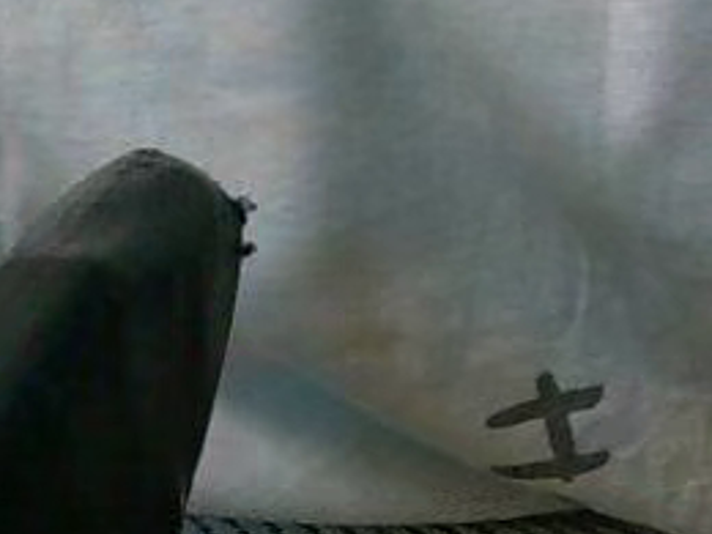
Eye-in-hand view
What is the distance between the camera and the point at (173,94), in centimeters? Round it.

Roughly 14 centimeters.

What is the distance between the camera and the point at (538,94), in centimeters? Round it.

Roughly 13 centimeters.

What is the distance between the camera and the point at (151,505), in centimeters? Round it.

Roughly 8 centimeters.

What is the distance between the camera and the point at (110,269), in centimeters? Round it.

Roughly 8 centimeters.

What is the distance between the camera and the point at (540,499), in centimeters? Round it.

Roughly 20 centimeters.

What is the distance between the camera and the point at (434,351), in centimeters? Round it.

Roughly 16 centimeters.

